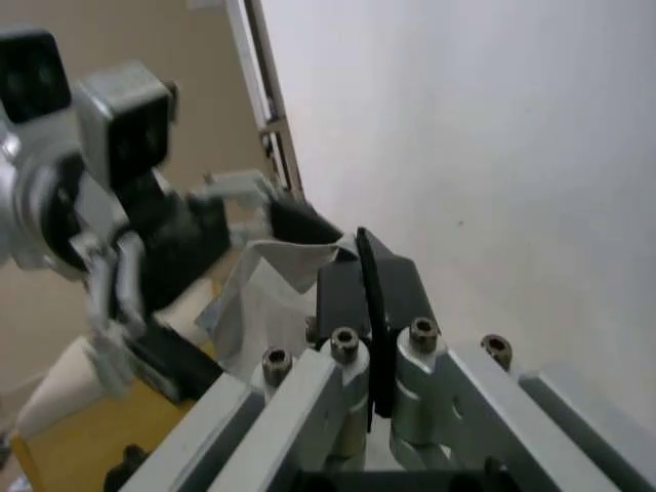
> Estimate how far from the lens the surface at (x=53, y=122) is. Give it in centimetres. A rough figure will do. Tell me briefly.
The z-distance from the camera to the surface at (x=53, y=122) is 24 cm.
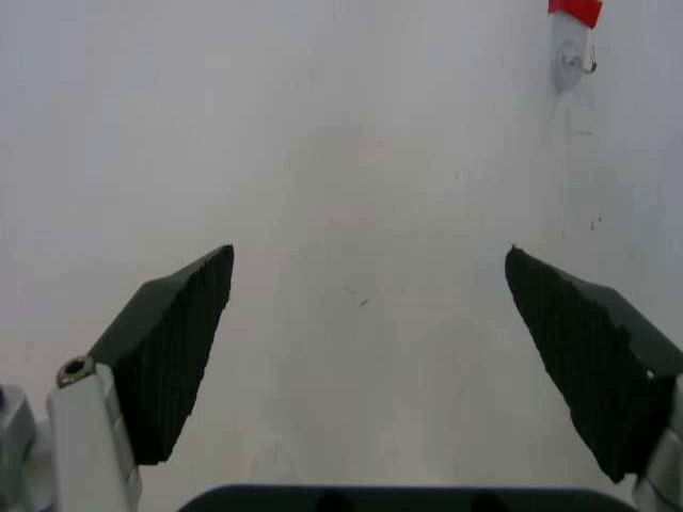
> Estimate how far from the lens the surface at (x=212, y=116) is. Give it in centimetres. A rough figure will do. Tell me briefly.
The z-distance from the camera to the surface at (x=212, y=116) is 36 cm.
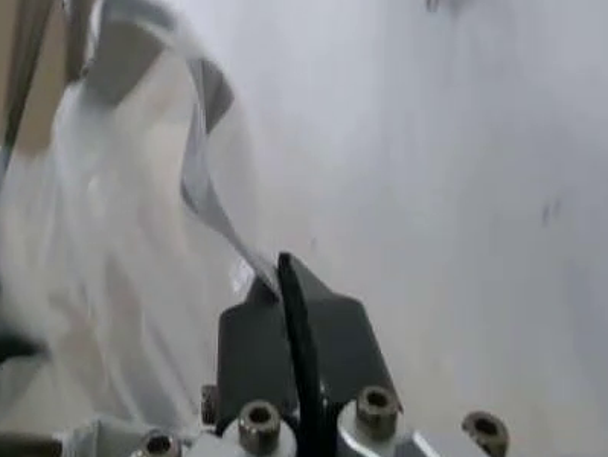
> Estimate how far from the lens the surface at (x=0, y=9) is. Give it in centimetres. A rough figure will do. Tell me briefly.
The z-distance from the camera to the surface at (x=0, y=9) is 206 cm.
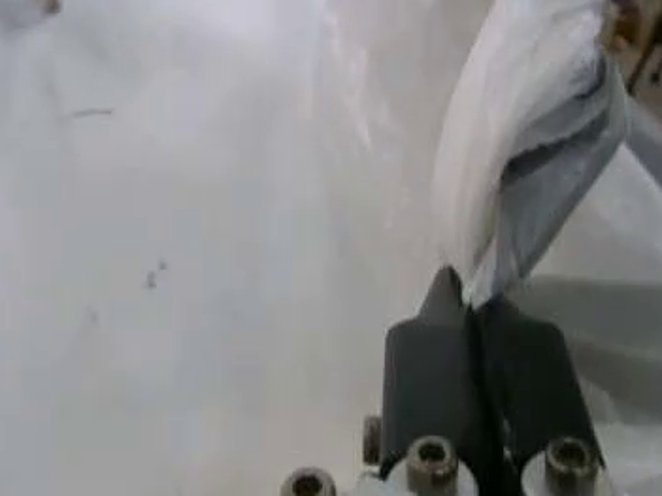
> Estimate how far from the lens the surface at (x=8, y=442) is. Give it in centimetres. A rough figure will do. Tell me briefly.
The z-distance from the camera to the surface at (x=8, y=442) is 35 cm.
